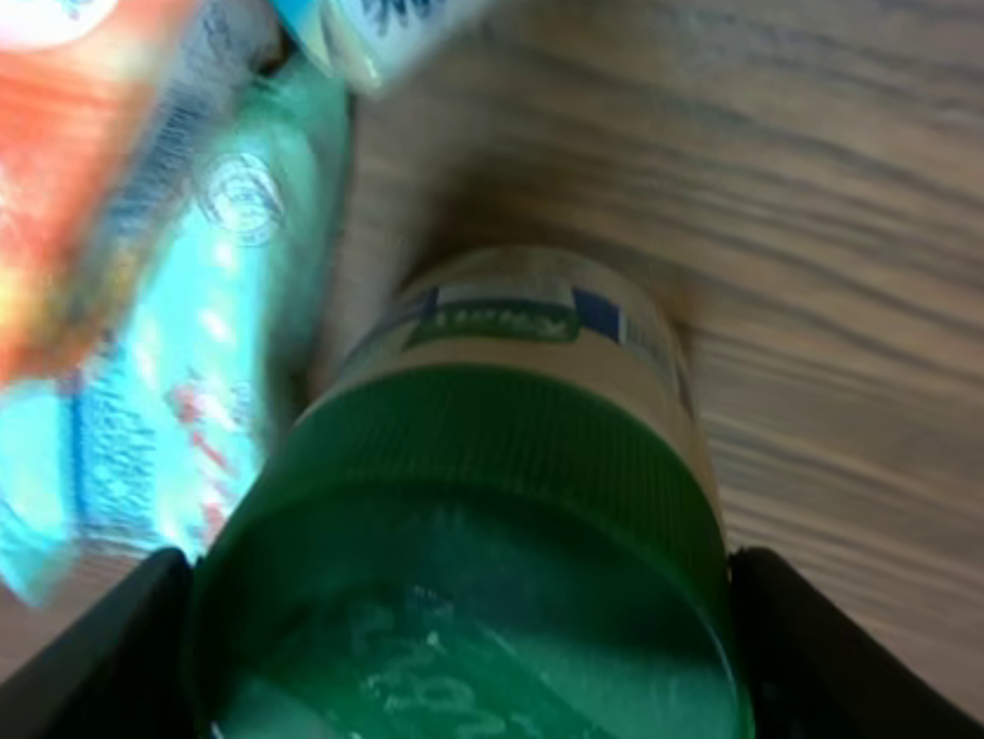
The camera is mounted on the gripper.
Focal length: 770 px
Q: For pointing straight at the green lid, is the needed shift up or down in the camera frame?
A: Up
